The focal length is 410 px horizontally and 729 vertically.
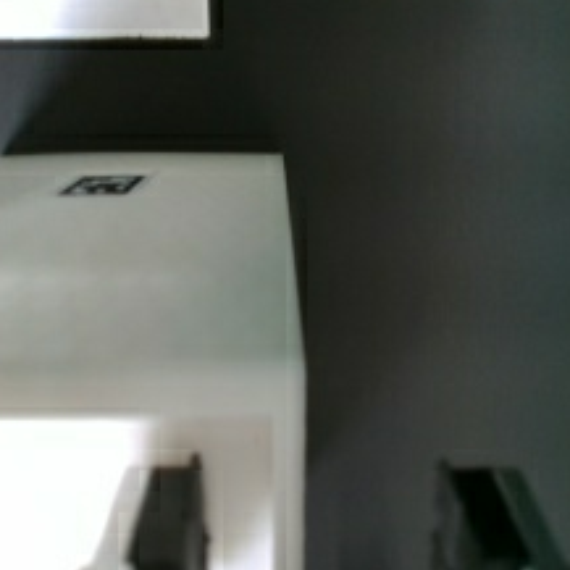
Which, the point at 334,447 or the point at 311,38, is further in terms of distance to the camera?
the point at 334,447

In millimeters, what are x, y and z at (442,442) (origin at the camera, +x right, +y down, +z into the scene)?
(74, 42, 195)

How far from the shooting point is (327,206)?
175 mm

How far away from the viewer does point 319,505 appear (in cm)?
19.8

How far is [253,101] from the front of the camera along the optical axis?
16.7cm

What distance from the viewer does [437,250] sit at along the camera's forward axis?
181 millimetres

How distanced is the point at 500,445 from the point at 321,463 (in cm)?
8.5

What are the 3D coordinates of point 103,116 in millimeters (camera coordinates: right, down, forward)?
(-72, -38, 166)

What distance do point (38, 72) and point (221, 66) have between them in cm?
7.1

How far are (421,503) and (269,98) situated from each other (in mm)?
129

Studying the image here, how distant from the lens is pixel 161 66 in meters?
0.164

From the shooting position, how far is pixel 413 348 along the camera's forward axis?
187 millimetres

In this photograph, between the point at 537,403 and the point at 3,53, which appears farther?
the point at 537,403

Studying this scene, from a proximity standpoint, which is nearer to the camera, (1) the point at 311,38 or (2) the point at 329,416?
(1) the point at 311,38

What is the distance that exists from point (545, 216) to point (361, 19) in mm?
94

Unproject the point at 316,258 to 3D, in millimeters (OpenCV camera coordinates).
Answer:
(14, -6, 179)

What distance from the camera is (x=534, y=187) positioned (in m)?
0.177

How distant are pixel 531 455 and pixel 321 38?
14.8 cm

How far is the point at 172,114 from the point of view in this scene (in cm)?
16.7

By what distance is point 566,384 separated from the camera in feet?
0.632

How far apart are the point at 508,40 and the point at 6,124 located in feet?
0.663
